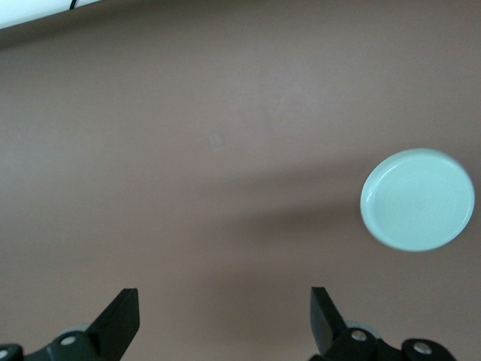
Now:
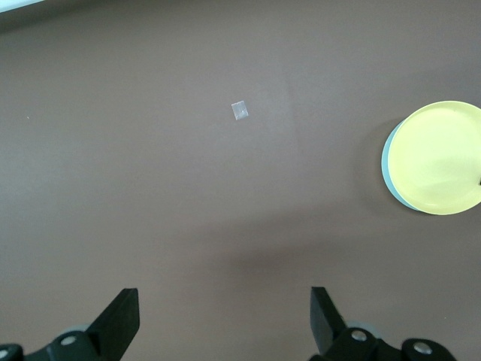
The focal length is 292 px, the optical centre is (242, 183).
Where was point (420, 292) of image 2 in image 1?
[383, 324]
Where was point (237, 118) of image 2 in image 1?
[214, 149]
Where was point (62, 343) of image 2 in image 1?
on the gripper
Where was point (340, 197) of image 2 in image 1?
[311, 231]
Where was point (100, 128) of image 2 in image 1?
[85, 149]
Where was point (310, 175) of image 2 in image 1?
[283, 208]
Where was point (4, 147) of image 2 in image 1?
out of view
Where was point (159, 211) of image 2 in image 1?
[140, 230]
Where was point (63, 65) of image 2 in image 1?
[50, 86]
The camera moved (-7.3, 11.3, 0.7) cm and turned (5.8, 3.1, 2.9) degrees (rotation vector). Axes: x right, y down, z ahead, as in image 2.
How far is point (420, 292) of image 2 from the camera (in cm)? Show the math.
Same point in image 1: (383, 324)
Lens distortion: small
Corrected for the turn = (383, 324) rotated by (-5.8, -3.1, -2.9) degrees = (379, 351)
Disparity in y = 351 - 292 = 59 px
Pixels from centre = 351 - 183 = 168 px
Depth = (focal length * move down - pixels from centre * move ahead) / disparity = (292 * 11.3 - 168 * 0.7) / 59 = (3299.6 - 117.6) / 59 = 3182 / 59 = 53.9 cm
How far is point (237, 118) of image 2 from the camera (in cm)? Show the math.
Same point in image 1: (214, 149)
Lens distortion: small
Corrected for the turn = (214, 149) rotated by (-5.8, -3.1, -2.9) degrees = (197, 180)
Disparity in y = 180 - 118 = 62 px
Pixels from centre = 180 - 183 = -3 px
Depth = (focal length * move down - pixels from centre * move ahead) / disparity = (292 * 11.3 - (-3) * 0.7) / 62 = (3299.6 - (-2.1)) / 62 = 3301.7 / 62 = 53.3 cm
